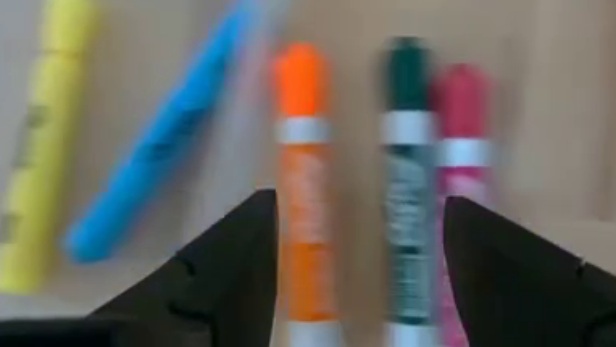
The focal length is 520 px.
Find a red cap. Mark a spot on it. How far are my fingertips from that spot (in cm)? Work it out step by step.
Where the fingertips would meet: pixel (367, 217), depth: about 11.0 cm
Red cap: pixel (463, 87), depth: about 19.1 cm
Ahead = object depth - fingertip depth = 19.1 - 11.0 = 8.1 cm
Right of the fingertips: about 4.3 cm
Down from the fingertips: about -3.3 cm
Total distance = sqrt(ahead^2 + right^2 + down^2) = sqrt(8.1^2 + 4.3^2 + (-3.3)^2) = 9.7 cm
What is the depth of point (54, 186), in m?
0.205
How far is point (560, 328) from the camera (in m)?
0.064
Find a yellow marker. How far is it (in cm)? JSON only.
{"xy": [26, 244], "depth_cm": 19.8}
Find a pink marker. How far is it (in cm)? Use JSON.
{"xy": [463, 160], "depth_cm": 18.8}
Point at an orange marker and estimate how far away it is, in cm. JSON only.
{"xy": [316, 339], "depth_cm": 18.8}
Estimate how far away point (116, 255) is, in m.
0.215
